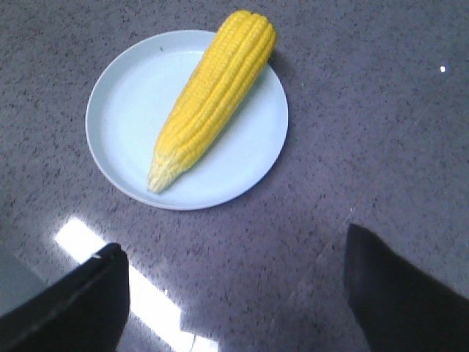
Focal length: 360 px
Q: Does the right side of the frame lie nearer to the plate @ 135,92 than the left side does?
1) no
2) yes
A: 1) no
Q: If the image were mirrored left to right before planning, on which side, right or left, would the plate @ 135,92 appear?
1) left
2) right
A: 2) right
